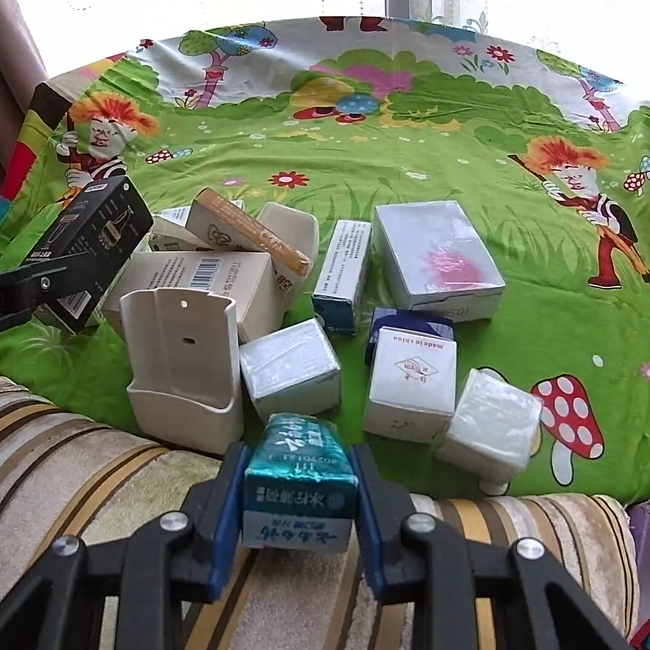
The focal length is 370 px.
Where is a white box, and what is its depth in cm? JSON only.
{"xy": [409, 405], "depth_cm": 15.9}
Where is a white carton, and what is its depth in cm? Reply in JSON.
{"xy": [493, 427], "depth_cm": 15.5}
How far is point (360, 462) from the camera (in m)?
0.106
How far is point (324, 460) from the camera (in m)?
0.108
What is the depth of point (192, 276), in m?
0.200
